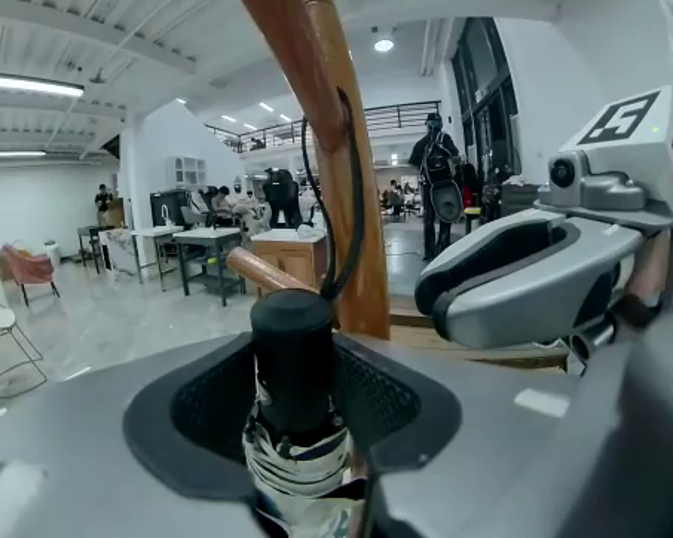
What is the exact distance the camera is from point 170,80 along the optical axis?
1.726 meters

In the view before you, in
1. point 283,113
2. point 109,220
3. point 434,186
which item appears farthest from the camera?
point 283,113

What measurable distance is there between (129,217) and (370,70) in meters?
7.659

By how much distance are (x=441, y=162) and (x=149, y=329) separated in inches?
129.43

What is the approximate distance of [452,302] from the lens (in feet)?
0.308

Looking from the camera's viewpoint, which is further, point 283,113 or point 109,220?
point 283,113

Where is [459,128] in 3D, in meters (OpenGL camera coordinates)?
(3.415, 3.487, -5.010)

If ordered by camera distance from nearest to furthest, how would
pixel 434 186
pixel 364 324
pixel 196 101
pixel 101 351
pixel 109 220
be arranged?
pixel 364 324 < pixel 101 351 < pixel 434 186 < pixel 109 220 < pixel 196 101

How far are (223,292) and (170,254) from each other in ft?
4.623

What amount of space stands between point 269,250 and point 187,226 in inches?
76.39

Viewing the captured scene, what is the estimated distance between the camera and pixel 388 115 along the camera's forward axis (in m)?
6.182

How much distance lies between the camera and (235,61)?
1.597 m

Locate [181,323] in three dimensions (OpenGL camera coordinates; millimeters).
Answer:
(-1399, -562, -1784)

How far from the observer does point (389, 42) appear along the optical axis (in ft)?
13.460

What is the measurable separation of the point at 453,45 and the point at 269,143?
5.827 meters

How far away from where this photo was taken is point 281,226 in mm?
2636

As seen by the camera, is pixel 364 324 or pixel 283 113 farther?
pixel 283 113

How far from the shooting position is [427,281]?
0.122 m

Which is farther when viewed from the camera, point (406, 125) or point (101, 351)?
point (406, 125)

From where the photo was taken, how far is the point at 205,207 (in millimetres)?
3213

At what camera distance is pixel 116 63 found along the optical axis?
3.441ft

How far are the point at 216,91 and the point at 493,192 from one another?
21.957 ft

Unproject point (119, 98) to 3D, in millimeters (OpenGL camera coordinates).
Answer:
(-3097, 2421, -1703)
